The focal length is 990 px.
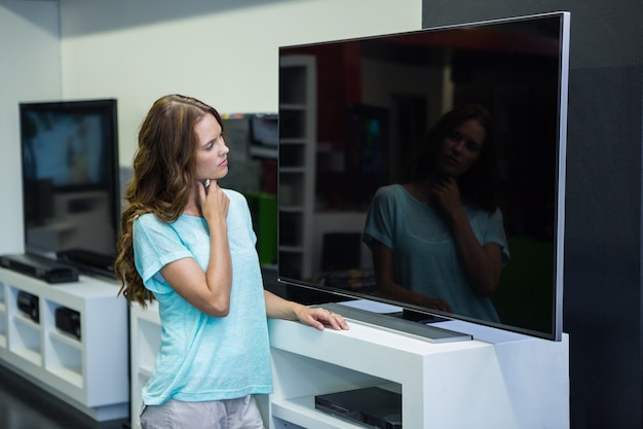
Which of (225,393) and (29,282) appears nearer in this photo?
(225,393)

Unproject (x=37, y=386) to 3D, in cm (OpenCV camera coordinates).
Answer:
(-141, 85, 489)

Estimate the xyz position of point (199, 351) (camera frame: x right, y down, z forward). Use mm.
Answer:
(-296, 333, 2408)

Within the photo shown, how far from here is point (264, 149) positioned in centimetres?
379

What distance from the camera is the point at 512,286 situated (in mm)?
2385

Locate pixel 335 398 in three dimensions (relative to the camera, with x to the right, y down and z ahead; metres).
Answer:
(0.04, 0.53, 2.84)

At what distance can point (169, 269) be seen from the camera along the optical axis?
233 centimetres

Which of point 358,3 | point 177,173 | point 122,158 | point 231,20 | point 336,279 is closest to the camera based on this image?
point 177,173

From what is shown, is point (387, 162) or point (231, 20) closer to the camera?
point (387, 162)

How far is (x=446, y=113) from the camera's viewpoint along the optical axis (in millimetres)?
2512

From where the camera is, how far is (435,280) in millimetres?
2600

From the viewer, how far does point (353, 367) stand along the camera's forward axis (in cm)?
260

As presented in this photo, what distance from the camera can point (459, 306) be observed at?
254cm

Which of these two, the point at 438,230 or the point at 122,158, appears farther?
the point at 122,158

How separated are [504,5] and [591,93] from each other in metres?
0.40

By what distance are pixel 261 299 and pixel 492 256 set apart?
0.60 metres

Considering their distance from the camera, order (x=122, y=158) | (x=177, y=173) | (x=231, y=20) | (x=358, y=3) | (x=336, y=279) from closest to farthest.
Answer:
(x=177, y=173) < (x=336, y=279) < (x=358, y=3) < (x=231, y=20) < (x=122, y=158)

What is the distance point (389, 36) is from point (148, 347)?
5.66 feet

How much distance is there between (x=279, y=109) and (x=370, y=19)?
0.66 meters

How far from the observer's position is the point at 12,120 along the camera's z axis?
18.1 ft

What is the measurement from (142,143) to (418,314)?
0.92 m

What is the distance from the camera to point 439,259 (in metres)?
2.57

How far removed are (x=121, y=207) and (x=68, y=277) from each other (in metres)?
0.42
